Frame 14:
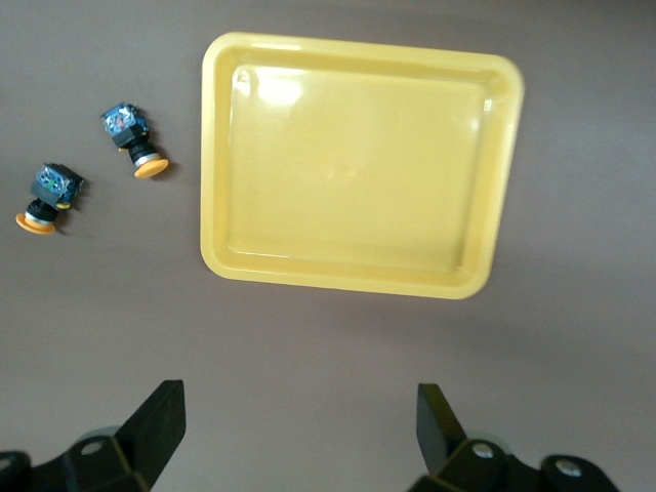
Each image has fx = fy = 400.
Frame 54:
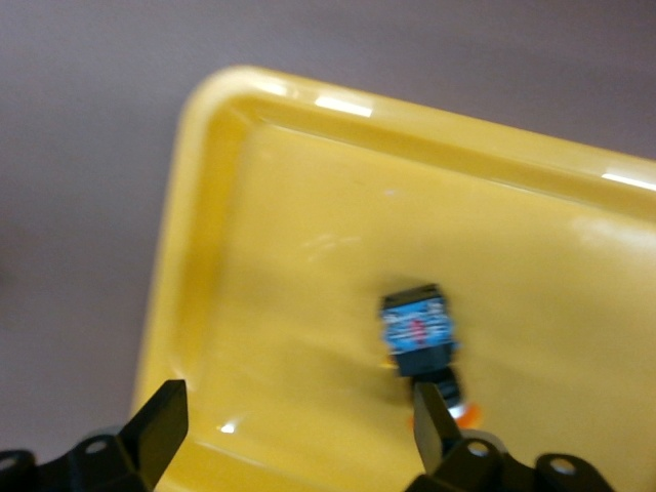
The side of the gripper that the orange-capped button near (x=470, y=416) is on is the right.
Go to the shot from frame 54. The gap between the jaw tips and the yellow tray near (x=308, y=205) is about 106 mm.
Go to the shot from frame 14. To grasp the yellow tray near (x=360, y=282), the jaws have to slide right.
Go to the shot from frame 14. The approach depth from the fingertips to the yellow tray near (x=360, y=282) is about 305 mm.
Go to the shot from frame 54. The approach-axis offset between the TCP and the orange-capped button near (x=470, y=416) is 38 mm.
